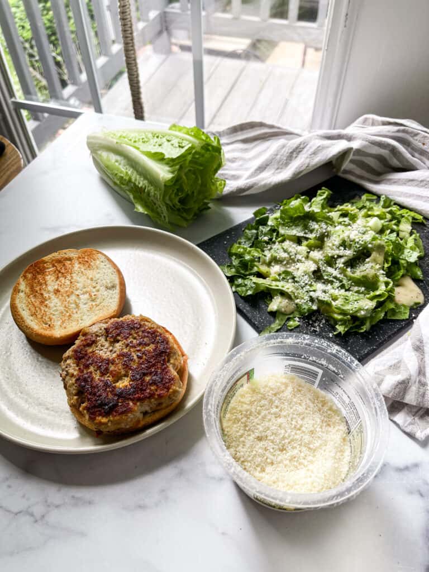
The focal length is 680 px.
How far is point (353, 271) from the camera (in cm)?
56.2
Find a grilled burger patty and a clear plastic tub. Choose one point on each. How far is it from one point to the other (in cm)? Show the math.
Grilled burger patty: at (123, 374), depth ≈ 47.0 cm
Clear plastic tub: at (323, 377), depth ≈ 47.9 cm
Offset in the image plane ≈ 13.9 cm
Depth offset = 47.9 − 47.0 = 0.9 cm
Straight-line distance = √(offset in the image plane² + depth offset²) = √(13.9² + 0.9²) = 13.9 cm
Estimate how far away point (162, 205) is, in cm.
61.3
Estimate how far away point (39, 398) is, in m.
0.498
